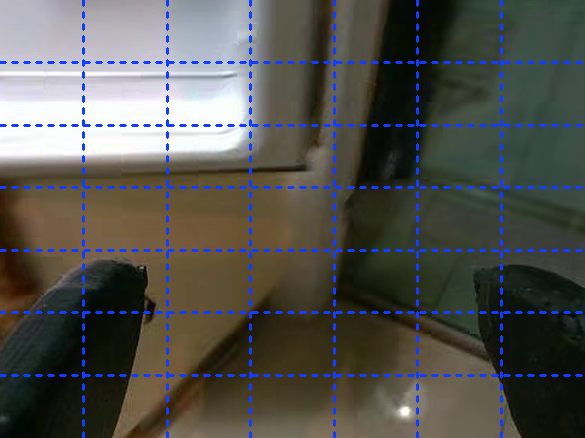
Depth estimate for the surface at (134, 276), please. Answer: Roughly 3.8 in
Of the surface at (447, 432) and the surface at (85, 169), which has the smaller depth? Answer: The surface at (85, 169)
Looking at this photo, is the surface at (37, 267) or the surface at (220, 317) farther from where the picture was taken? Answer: The surface at (220, 317)
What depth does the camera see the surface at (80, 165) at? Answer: Roughly 13.4 in
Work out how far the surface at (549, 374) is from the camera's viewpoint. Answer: Roughly 3.0 in
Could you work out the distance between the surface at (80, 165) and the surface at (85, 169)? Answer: Roughly 0.2 in
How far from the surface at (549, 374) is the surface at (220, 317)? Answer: Roughly 34.1 in
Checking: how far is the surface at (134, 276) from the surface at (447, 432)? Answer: Roughly 38.2 in
